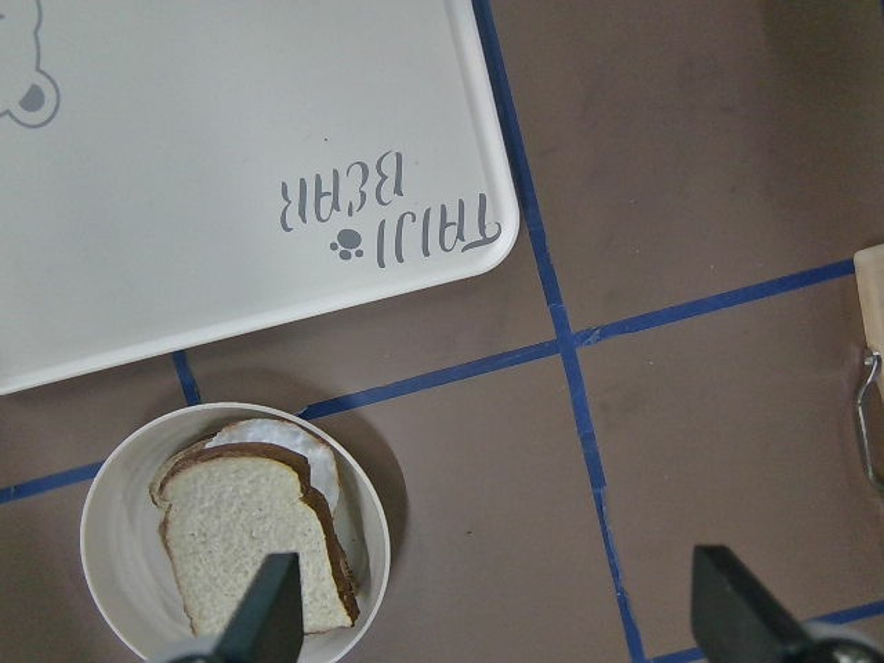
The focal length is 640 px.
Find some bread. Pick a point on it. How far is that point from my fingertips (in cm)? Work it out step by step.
Where the fingertips would meet: pixel (492, 562), depth ≈ 16.0 cm
Bread: pixel (241, 503), depth ≈ 38.2 cm
Forward = object depth − fingertip depth = 38.2 − 16.0 = 22.2 cm
Right of the fingertips ≈ -13.3 cm
Down from the fingertips ≈ 4.5 cm
Distance = √(forward² + right² + down²) = √(22.2² + (-13.3)² + 4.5²) = 26.3 cm
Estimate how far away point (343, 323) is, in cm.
41.4
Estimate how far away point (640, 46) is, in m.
0.39
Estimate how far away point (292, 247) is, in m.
0.40
